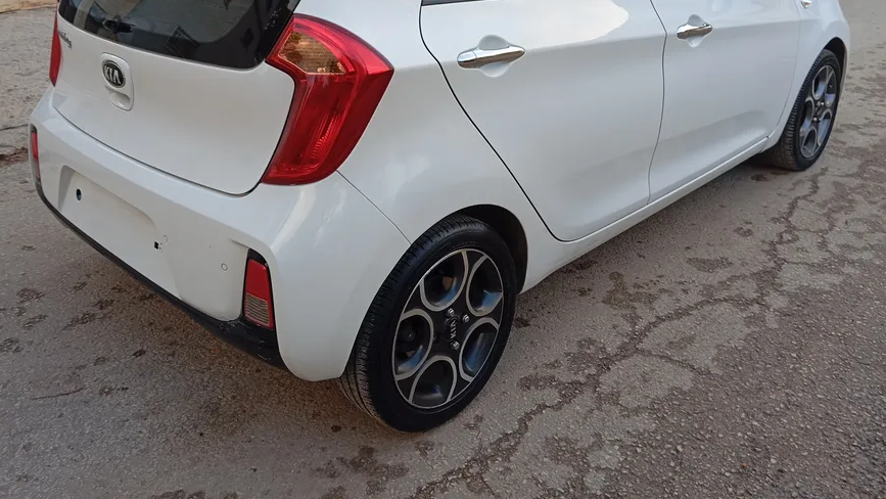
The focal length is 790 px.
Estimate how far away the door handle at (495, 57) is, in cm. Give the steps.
Opposite edges: (456, 59), (524, 53)
True size ≈ 15.7 cm
Size in pixels = √((524 - 456)² + (59 - 53)²) = 68 px
Distance from the camera = focal length · true size / size in pixels = 790 · 15.7 / 68 = 182.4 cm
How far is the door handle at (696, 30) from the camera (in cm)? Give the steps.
Opposite edges: (676, 32), (712, 27)
True size ≈ 11.7 cm
Size in pixels = √((712 - 676)² + (32 - 27)²) = 36 px
Distance from the camera = focal length · true size / size in pixels = 790 · 11.7 / 36 = 256.8 cm
